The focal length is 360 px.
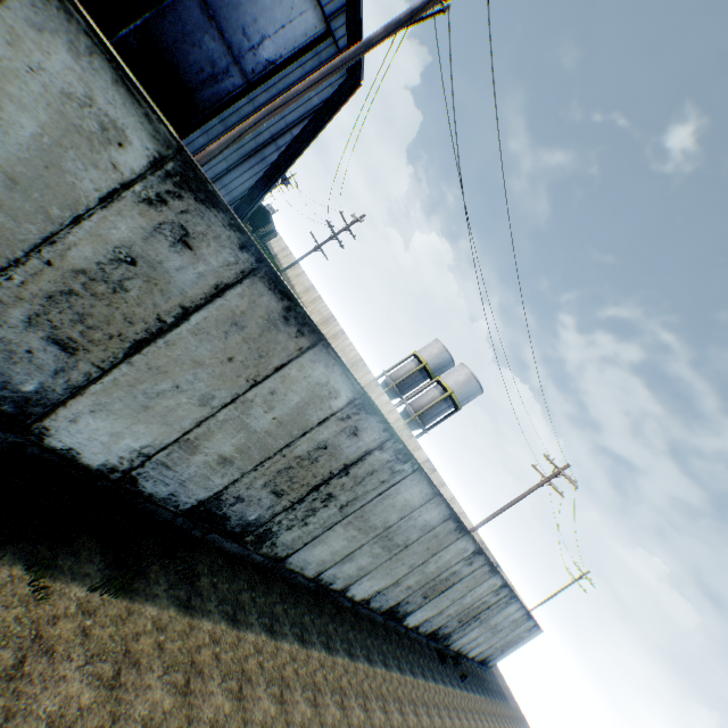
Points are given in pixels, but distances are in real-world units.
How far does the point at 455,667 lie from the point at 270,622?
12.8m

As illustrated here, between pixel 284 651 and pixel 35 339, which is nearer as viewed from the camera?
pixel 35 339

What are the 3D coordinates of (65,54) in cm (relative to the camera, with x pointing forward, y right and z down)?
(270, -221, -230)

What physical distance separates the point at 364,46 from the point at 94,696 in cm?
1017

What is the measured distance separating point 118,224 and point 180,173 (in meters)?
0.74

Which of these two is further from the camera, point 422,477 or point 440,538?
point 440,538

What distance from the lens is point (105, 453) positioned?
4555mm

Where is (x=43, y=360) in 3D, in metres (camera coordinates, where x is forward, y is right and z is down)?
(3.74, -3.29, -0.04)

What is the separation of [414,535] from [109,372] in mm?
7122

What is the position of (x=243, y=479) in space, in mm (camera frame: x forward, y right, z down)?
(5621, -1853, 1783)

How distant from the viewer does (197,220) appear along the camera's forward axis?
3.56 metres

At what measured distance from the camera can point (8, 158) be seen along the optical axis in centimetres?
288

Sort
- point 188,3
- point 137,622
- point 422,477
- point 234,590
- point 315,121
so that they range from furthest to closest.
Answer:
point 315,121, point 188,3, point 422,477, point 234,590, point 137,622

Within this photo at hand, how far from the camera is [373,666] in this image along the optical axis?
29.4 ft

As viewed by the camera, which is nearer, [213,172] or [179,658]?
[179,658]

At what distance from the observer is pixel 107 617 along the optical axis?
4148mm

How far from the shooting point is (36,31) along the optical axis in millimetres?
2592

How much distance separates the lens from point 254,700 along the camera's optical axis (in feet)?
17.2

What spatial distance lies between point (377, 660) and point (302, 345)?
359 inches

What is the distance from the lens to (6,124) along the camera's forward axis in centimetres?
278

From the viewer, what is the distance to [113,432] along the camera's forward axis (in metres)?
4.44

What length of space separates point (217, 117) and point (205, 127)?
758 millimetres

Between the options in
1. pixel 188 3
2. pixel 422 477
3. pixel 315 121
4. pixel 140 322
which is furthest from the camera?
pixel 315 121
